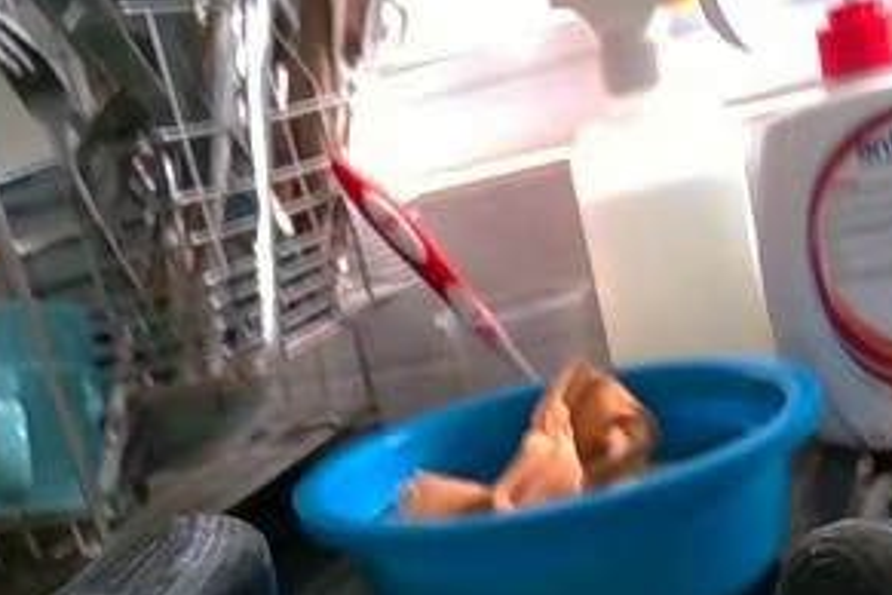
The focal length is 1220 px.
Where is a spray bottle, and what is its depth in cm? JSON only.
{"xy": [654, 170], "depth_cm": 49.1}
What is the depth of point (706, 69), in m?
0.48
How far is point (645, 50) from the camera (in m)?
0.49
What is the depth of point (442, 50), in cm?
56.5
